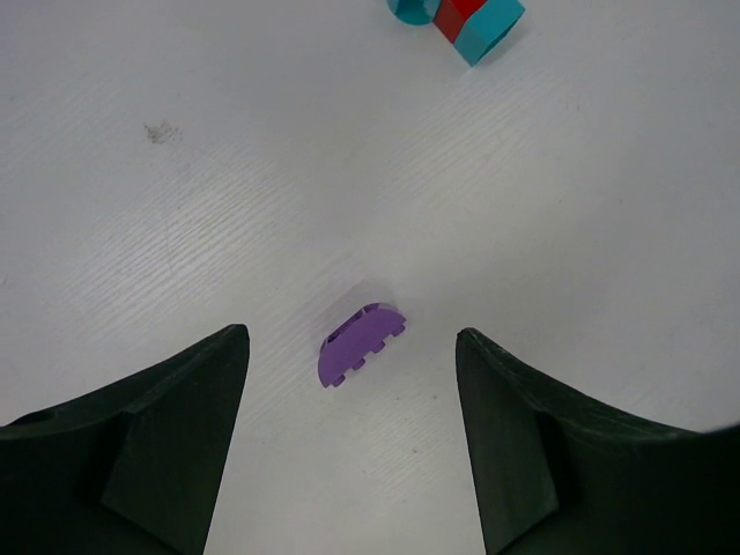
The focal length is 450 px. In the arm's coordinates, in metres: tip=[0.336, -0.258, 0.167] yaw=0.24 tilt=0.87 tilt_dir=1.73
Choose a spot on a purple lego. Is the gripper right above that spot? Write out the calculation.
Purple lego: pixel (361, 335)
Going straight down, the gripper lands at: (336, 307)
Gap right in the picture ≈ 0.014 m
Gap up in the picture ≈ -0.015 m
Picture right, in the arm's axes = (cos(yaw), sin(yaw)) = (cos(0.24), sin(0.24)) = (0.971, 0.238)
Picture up, in the arm's axes = (-sin(yaw), cos(yaw)) = (-0.238, 0.971)
Move = gap right × picture right + gap up × picture up = 0.014 × (0.971, 0.238) + (-0.015) × (-0.238, 0.971) = (0.017, -0.011) m
New position = tip + move = (0.336, -0.258) + (0.017, -0.011) = (0.353, -0.269) m
Distance to move = √(0.017² + (-0.011)²) = 0.02025 m
Lined up (within 0.02 m)? 0.02025 ≥ 0.02, so no
